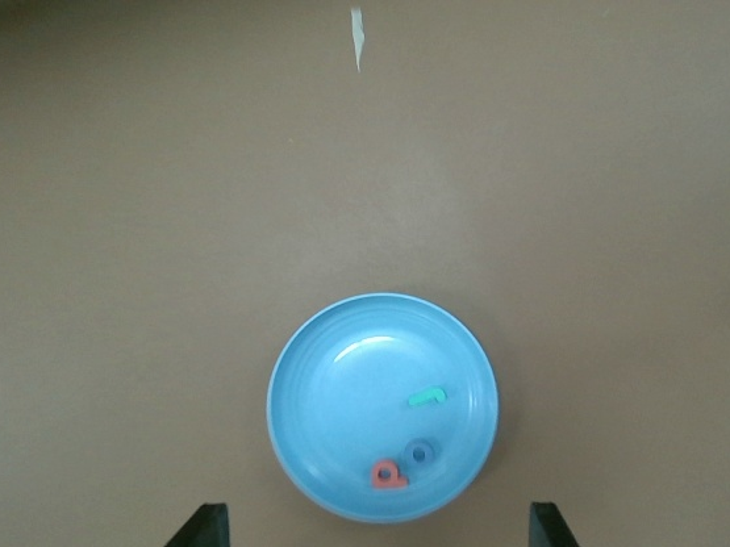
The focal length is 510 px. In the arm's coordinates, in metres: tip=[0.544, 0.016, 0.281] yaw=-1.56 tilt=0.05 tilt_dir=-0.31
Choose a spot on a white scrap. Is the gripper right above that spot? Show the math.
White scrap: at (358, 37)
Going straight down, the gripper lands at: (397, 377)
Offset right in the image ≈ -0.028 m
Offset up in the image ≈ 0.306 m
Image right, in the arm's axes = (cos(yaw), sin(yaw)) = (cos(-1.56), sin(-1.56)) = (0.011, -1.000)
Image up, in the arm's axes = (-sin(yaw), cos(yaw)) = (1.000, 0.011)
Move = offset right × image right + offset up × image up = -0.028 × (0.011, -1.000) + 0.306 × (1.000, 0.011) = (0.306, 0.031) m
Goal = tip + move = (0.544, 0.016) + (0.306, 0.031) = (0.850, 0.047) m
Distance to move = √(0.306² + 0.031²) = 0.308 m
Lined up (within 0.02 m)? 0.308 ≥ 0.02, so no
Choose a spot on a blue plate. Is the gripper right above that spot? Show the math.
Blue plate: at (345, 396)
Going straight down, the gripper lands at: (397, 377)
Offset right in the image ≈ -0.046 m
Offset up in the image ≈ -0.017 m
Image right, in the arm's axes = (cos(yaw), sin(yaw)) = (cos(-1.56), sin(-1.56)) = (0.011, -1.000)
Image up, in the arm's axes = (-sin(yaw), cos(yaw)) = (1.000, 0.011)
Move = offset right × image right + offset up × image up = -0.046 × (0.011, -1.000) + (-0.017) × (1.000, 0.011) = (-0.018, 0.046) m
Goal = tip + move = (0.544, 0.016) + (-0.018, 0.046) = (0.526, 0.062) m
Distance to move = √((-0.018)² + 0.046²) = 0.049 m
Lined up (within 0.02 m)? 0.049 ≥ 0.02, so no
